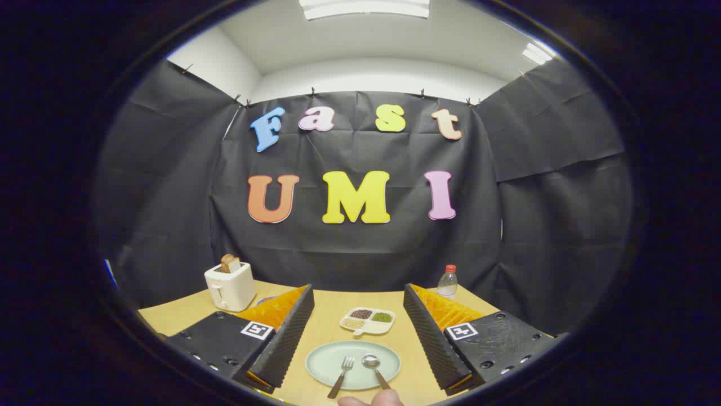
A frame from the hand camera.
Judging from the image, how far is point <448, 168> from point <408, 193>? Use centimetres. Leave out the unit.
31.7
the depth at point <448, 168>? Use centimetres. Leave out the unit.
98.7
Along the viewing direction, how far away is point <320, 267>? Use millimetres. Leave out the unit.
892
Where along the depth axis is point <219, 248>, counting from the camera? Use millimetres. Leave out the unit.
816
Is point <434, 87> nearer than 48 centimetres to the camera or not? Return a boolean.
False
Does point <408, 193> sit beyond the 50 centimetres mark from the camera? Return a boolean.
True
